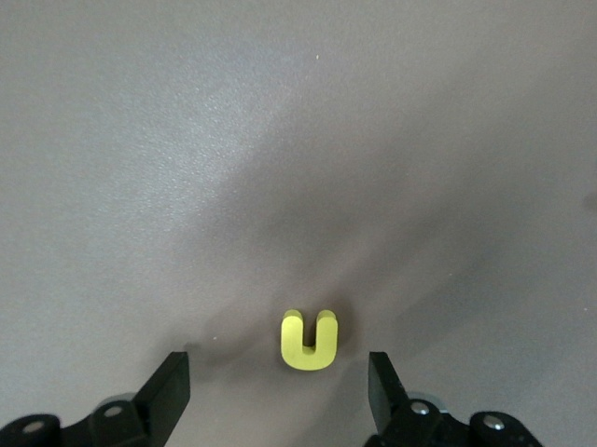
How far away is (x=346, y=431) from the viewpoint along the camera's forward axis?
0.534 feet

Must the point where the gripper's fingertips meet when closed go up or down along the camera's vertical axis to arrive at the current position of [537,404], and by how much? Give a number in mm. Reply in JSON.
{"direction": "down", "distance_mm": 18}

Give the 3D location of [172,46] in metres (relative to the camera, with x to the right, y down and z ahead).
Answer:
(-0.050, -0.070, 0.139)

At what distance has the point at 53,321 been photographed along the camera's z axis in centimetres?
15.3

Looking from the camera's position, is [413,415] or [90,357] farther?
[90,357]

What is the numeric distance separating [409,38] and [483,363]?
5.58 inches

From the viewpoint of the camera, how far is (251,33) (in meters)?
0.139

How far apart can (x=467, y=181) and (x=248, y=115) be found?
9.3 centimetres

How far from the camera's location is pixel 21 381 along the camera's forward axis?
6.18 inches

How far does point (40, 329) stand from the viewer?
6.05 inches

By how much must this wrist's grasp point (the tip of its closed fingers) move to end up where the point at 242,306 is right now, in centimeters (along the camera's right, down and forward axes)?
(-1.5, -2.8, -1.0)

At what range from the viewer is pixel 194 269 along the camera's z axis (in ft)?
0.496

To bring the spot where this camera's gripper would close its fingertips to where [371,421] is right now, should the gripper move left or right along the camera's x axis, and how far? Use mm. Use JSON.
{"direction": "right", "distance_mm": 42}

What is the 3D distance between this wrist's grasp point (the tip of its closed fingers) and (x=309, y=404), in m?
0.022

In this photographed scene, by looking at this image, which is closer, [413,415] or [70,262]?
[413,415]

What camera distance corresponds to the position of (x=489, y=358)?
0.159 metres

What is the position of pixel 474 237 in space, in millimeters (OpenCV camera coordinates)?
(73, 4, 152)

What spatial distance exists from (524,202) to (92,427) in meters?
0.174

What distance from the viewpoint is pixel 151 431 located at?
11.5cm

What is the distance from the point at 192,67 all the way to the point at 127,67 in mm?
25

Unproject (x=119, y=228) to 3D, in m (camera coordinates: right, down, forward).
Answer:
(-0.075, 0.000, 0.148)

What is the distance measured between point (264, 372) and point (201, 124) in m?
0.109

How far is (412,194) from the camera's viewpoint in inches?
5.86

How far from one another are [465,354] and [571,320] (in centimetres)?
4.9
